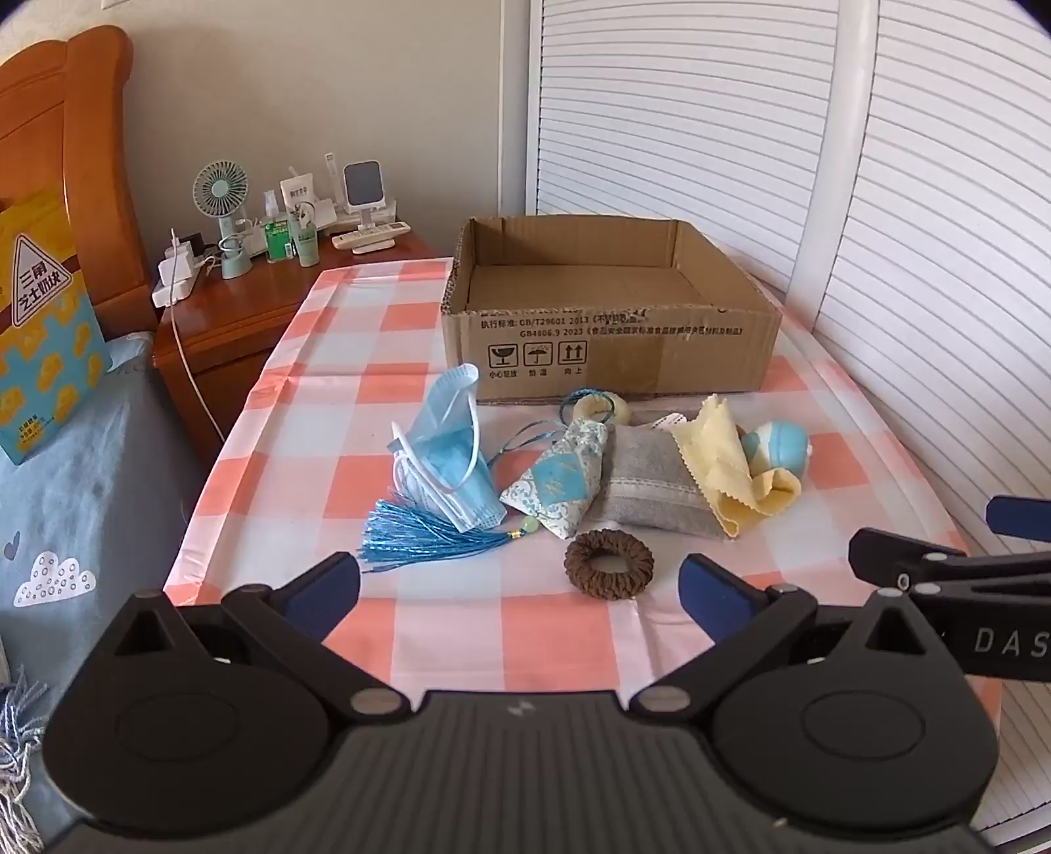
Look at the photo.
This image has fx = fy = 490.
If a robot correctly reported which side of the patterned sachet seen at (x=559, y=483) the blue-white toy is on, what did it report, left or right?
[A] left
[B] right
[B]
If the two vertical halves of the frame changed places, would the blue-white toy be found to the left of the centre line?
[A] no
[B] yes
[B]
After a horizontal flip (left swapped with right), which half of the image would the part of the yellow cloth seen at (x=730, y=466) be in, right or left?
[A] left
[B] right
[A]
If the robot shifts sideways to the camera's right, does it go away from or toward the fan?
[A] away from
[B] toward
[A]
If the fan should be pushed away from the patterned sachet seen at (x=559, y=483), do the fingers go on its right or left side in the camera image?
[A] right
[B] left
[A]
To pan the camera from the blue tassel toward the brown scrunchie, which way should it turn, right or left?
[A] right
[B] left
[A]
